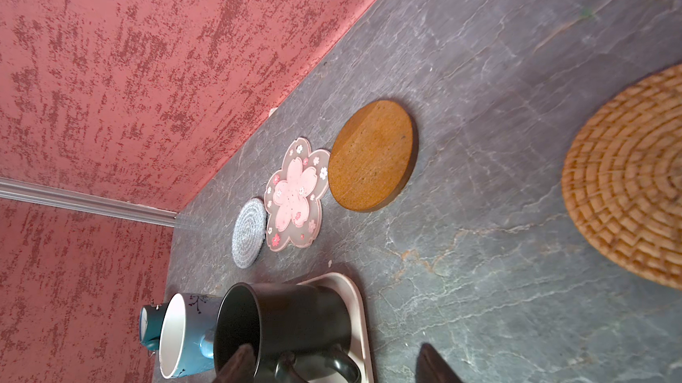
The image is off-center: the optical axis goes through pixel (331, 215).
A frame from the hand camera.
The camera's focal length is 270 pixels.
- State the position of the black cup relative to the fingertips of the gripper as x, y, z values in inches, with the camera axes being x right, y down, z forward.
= (-1.1, 1.4, 4.7)
